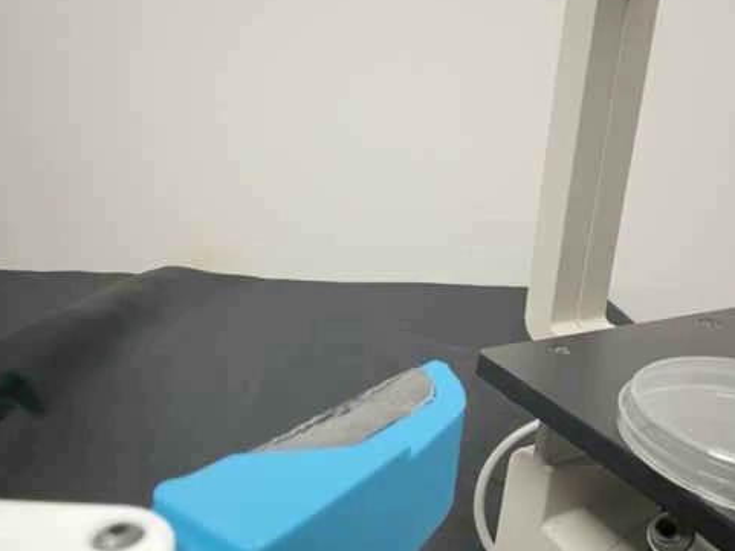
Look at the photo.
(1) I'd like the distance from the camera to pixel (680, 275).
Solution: 774 mm.
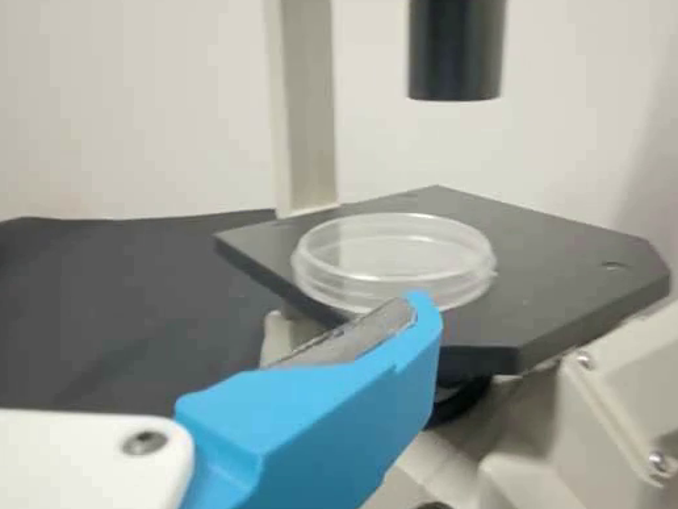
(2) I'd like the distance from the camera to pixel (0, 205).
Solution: 766 mm.
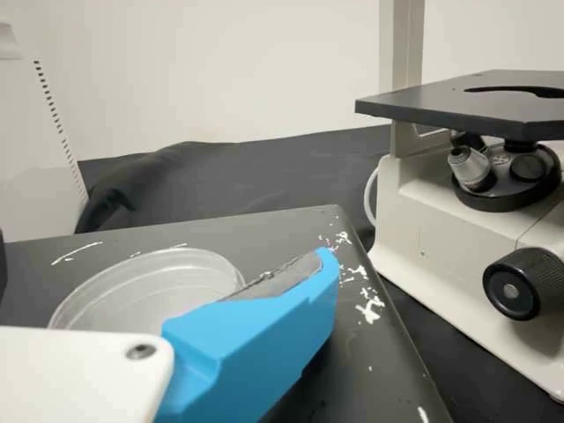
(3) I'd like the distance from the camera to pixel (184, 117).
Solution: 814 mm.
